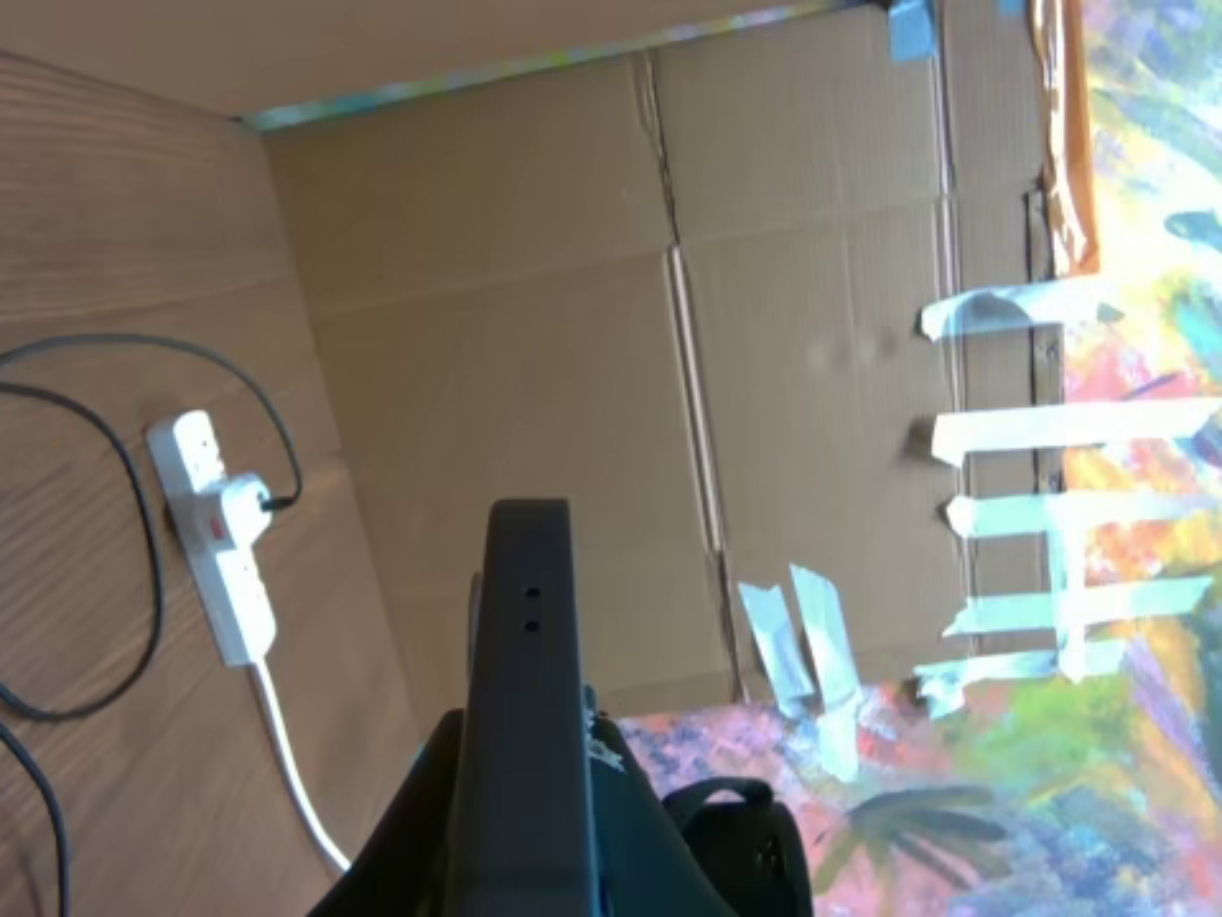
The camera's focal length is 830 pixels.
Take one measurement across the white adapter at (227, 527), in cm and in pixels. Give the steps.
Physical size: about 20.4 cm
Edge pixels: (190, 414), (268, 648)
Size in pixels = sqrt((268 - 190)^2 + (648 - 414)^2) = 247 px
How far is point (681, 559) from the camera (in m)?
1.036
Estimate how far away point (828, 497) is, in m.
1.003
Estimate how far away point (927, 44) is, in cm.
86.4
